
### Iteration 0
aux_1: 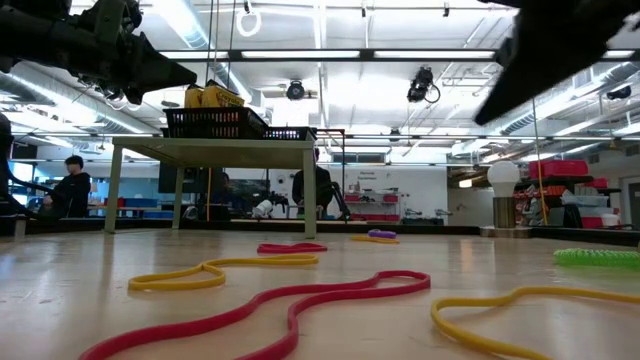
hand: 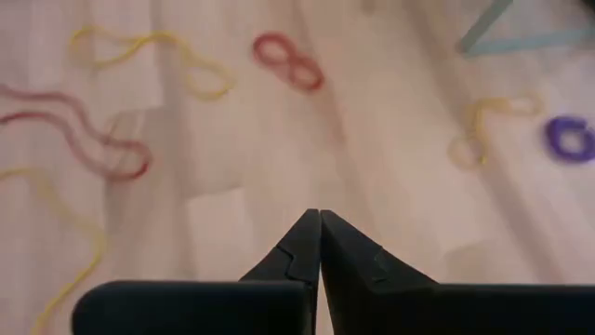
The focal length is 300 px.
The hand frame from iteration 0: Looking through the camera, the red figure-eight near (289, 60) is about 10.8 inches away.

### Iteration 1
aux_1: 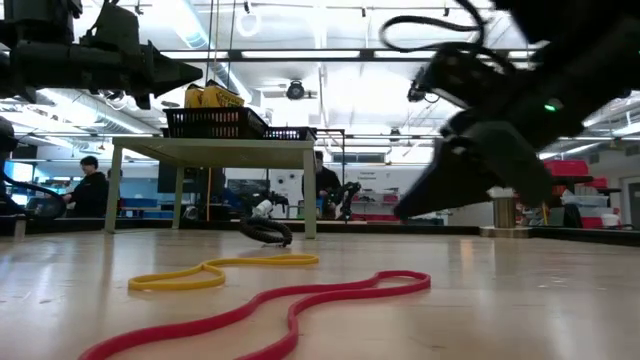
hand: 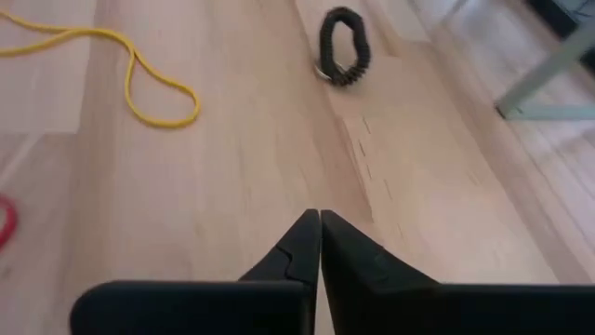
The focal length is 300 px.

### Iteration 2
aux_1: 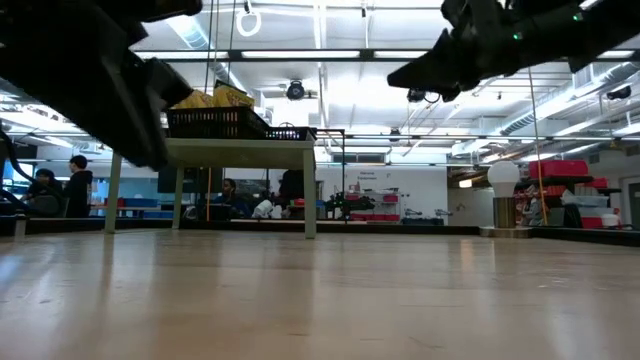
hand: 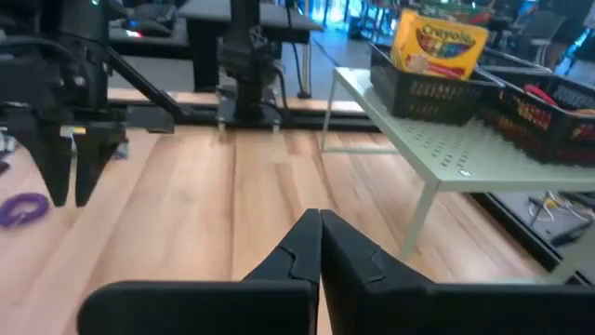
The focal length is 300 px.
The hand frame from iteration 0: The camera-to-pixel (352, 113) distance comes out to 10.4 inches.
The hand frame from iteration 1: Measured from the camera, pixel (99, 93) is 6.0 inches away.
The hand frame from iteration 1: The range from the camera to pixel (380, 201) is 6.6 inches.
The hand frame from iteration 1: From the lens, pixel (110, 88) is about 6.1 inches away.
